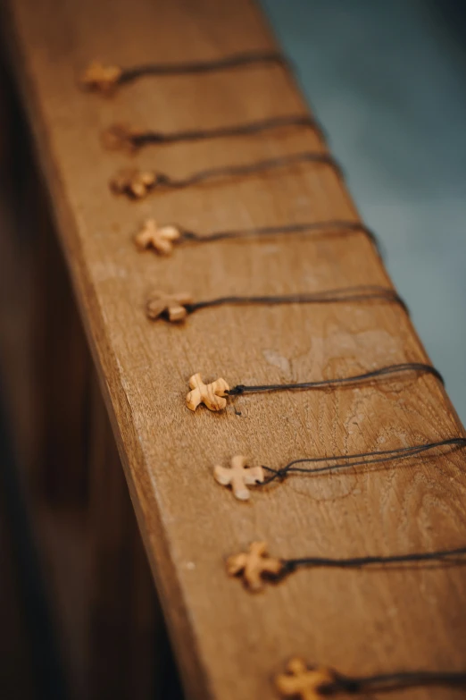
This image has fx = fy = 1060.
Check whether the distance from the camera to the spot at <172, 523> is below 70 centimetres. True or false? true
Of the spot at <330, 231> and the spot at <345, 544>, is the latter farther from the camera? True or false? false
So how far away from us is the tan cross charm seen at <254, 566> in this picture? around 43.0 centimetres
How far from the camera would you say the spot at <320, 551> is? around 44.4 centimetres
